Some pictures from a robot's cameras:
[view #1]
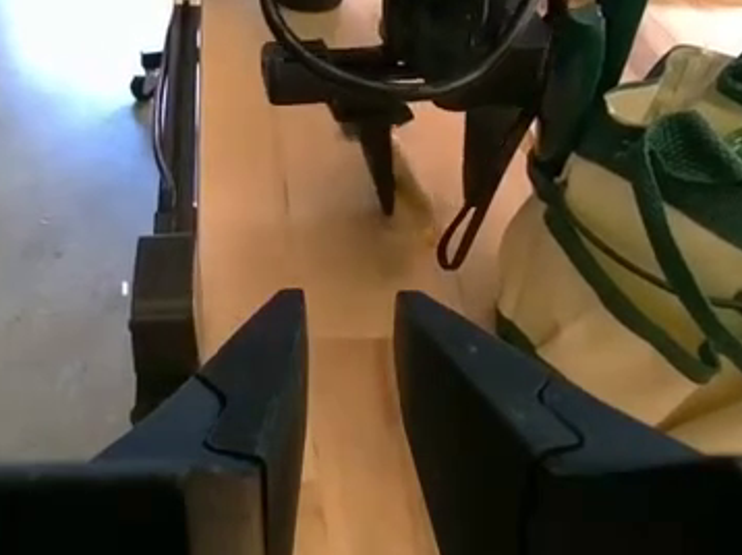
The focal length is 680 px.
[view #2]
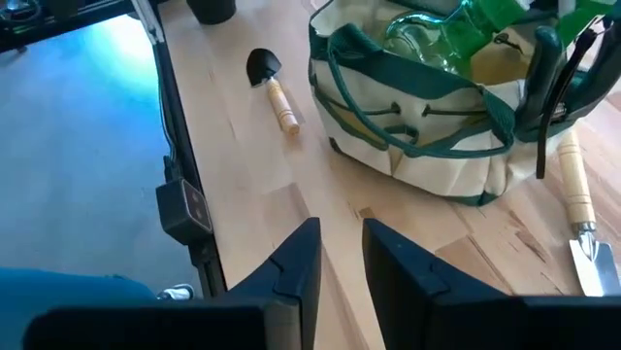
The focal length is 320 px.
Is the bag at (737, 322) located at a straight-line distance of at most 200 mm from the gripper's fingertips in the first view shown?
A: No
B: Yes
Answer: B
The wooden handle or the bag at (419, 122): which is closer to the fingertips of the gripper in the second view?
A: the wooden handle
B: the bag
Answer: B
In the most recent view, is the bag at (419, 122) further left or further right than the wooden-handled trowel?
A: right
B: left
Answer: A
